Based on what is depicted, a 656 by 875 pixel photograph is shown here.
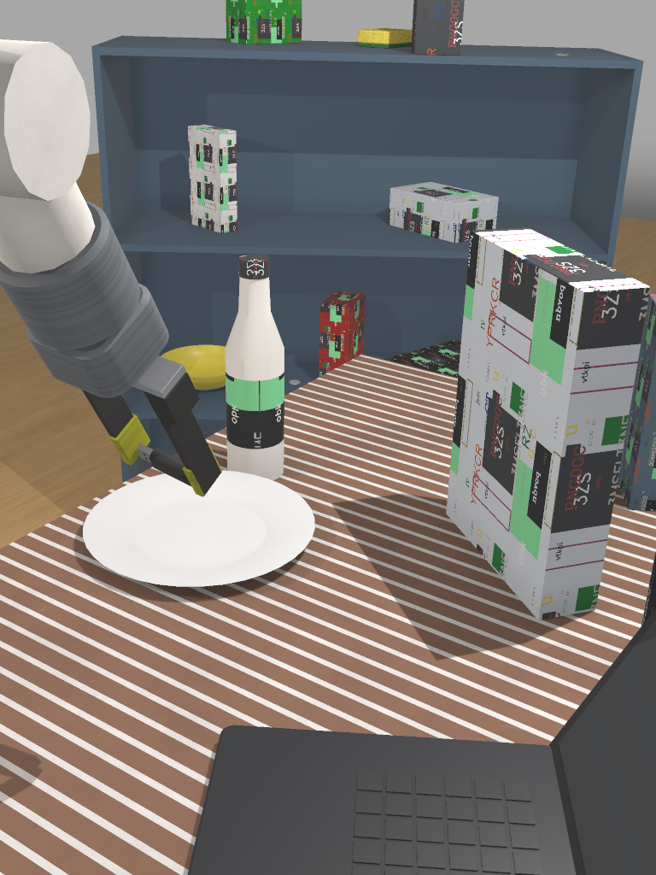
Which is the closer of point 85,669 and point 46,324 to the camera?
point 46,324

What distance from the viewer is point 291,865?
58.0cm

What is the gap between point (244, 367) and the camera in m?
0.978

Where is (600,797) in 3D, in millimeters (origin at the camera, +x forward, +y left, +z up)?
(590, -162, -214)

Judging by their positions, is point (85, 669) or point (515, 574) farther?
point (515, 574)

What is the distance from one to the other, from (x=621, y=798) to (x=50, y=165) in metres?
0.456

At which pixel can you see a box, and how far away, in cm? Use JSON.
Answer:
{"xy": [542, 413], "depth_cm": 78.0}

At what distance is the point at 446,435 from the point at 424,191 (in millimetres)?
836

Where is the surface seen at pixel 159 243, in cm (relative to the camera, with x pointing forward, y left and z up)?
(173.9, 29.6, 34.1)

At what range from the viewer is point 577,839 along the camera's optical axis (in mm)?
594

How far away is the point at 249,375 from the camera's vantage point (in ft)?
3.218

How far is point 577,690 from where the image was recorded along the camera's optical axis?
747mm

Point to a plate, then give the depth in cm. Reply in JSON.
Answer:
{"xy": [198, 530], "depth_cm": 93.6}

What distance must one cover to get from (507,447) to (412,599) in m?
0.153

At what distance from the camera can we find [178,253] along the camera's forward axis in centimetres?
201.7

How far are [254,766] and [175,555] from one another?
0.282 m

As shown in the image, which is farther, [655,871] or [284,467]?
[284,467]

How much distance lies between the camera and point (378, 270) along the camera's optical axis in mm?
2039

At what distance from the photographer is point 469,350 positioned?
892 mm
